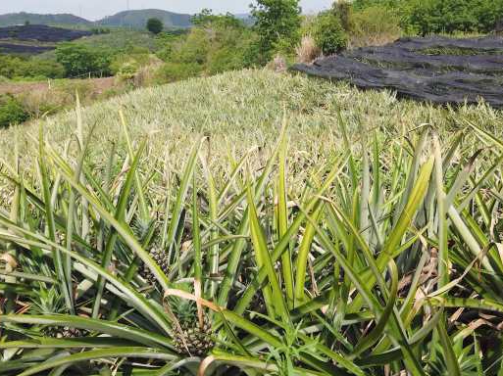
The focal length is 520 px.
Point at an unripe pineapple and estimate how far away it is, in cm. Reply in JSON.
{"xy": [191, 331], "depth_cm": 113.4}
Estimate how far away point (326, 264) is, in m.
1.180
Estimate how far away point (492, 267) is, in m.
1.156
